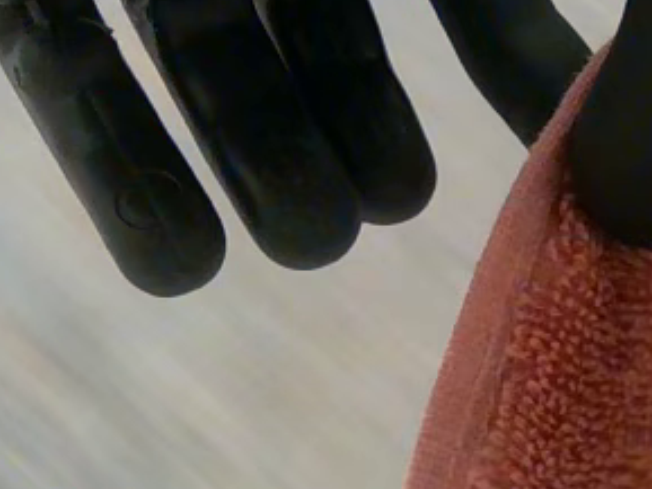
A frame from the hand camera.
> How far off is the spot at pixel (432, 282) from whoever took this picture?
54.1 centimetres
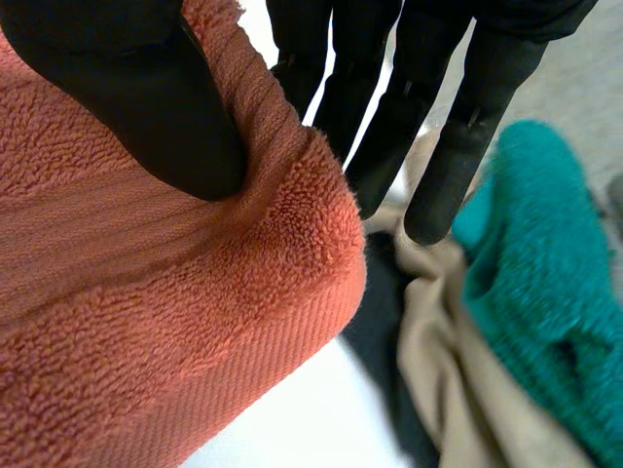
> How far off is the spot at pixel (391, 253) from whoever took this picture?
22.2 centimetres
